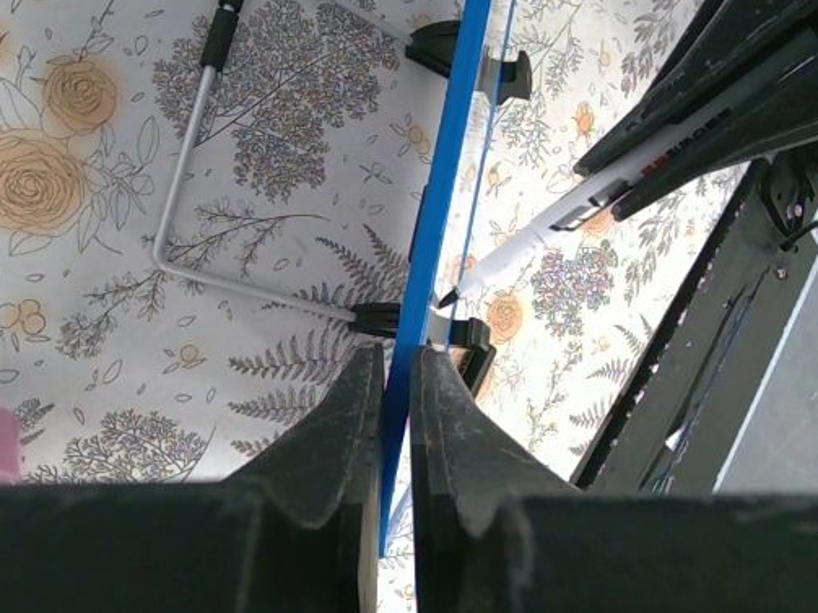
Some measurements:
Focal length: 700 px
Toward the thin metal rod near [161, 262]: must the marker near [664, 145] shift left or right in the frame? Left.
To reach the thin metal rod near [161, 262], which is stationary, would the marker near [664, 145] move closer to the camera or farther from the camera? Farther.
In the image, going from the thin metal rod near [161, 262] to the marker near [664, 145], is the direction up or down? Up.
